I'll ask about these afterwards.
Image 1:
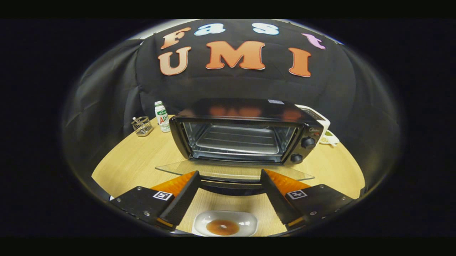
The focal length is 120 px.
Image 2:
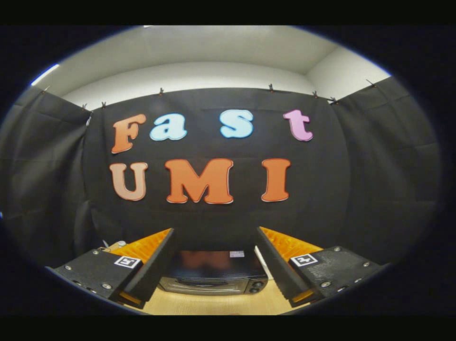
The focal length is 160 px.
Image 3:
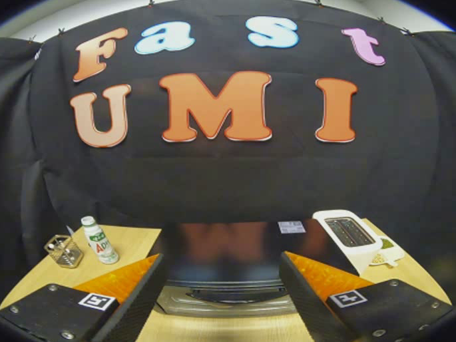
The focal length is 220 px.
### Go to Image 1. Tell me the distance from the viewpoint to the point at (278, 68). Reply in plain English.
The point at (278, 68) has a depth from the camera of 62.6 cm.

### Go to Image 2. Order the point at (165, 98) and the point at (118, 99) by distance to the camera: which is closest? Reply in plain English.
Comparing the point at (165, 98) with the point at (118, 99), the nearer to the camera is the point at (165, 98).

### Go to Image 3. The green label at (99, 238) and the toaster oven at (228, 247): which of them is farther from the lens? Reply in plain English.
Of the green label at (99, 238) and the toaster oven at (228, 247), the more distant from the viewpoint is the green label.

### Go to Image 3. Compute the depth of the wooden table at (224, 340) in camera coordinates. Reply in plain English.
The z-distance from the camera to the wooden table at (224, 340) is 29.0 cm.

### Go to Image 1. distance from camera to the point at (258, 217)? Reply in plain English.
The distance from the camera to the point at (258, 217) is 20.3 cm.

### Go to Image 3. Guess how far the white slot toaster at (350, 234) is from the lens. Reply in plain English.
The estimated depth of the white slot toaster at (350, 234) from the camera is 45.6 cm.

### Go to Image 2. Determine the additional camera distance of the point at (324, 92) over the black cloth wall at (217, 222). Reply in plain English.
The range offset of the point at (324, 92) beyond the black cloth wall at (217, 222) is 83.1 cm.

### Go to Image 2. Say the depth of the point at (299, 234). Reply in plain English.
The distance from the camera to the point at (299, 234) is 88.6 cm.

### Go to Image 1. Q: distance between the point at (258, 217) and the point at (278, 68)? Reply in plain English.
Between the point at (258, 217) and the point at (278, 68), the distance is 88.4 cm.

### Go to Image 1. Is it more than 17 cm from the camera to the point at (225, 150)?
Yes.

